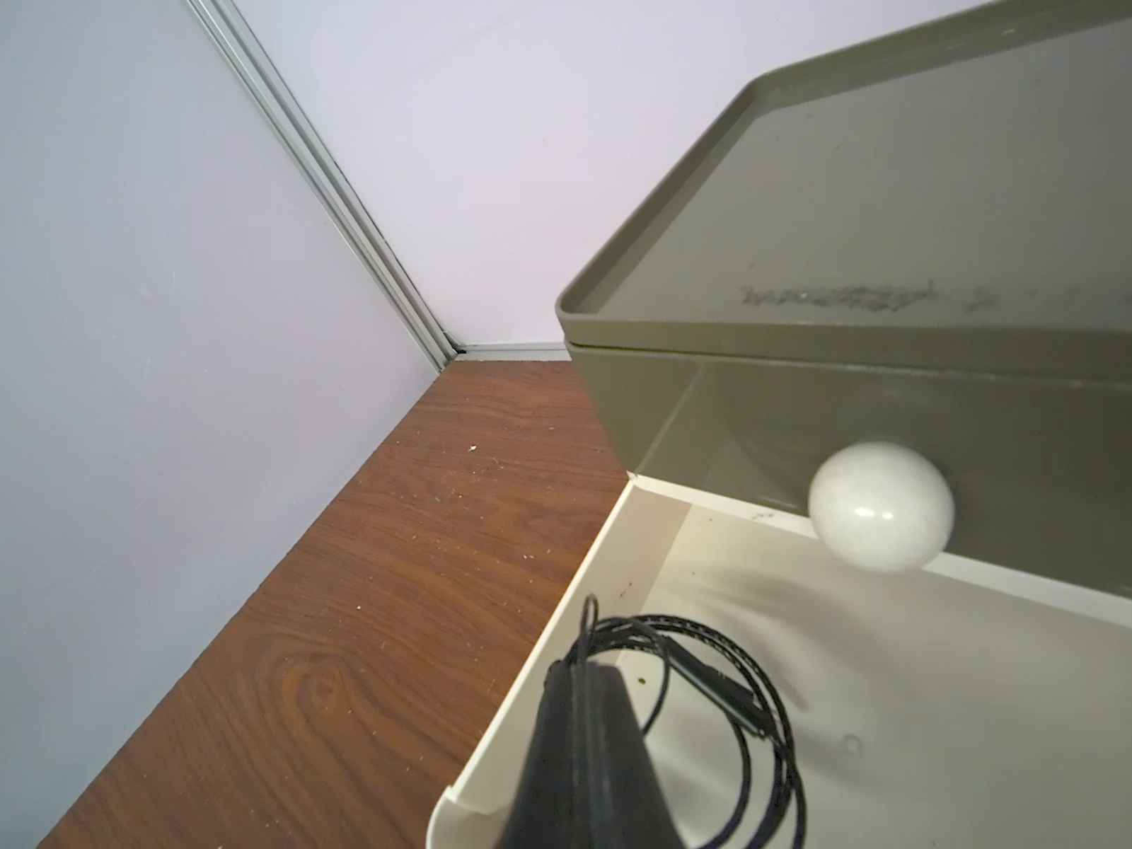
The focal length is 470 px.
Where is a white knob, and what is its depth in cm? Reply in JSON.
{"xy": [879, 499], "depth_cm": 10.8}
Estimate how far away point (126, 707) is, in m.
0.462
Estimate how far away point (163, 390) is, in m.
0.470
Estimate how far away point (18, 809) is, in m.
0.411
